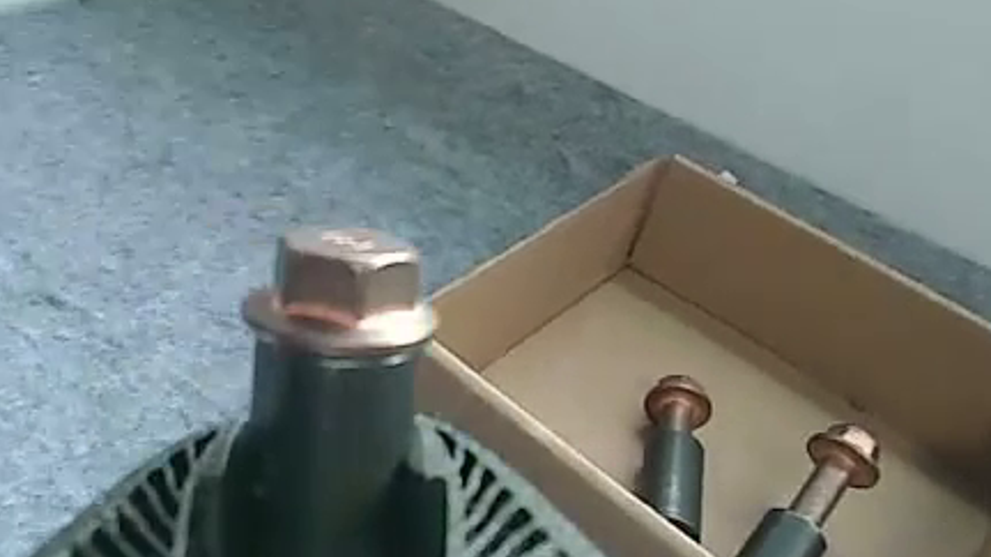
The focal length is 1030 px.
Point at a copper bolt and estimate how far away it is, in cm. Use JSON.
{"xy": [847, 452], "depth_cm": 28.7}
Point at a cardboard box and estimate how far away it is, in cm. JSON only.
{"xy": [677, 275], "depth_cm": 38.2}
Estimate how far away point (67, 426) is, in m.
0.299
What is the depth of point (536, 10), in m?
0.525
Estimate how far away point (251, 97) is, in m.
0.457
